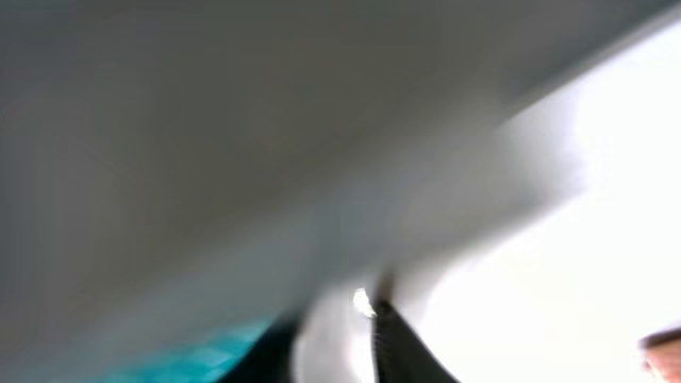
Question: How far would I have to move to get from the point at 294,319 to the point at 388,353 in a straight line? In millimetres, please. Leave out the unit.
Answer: 23

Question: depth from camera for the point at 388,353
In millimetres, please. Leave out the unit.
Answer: 70

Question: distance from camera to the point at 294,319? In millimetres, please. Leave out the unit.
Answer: 79

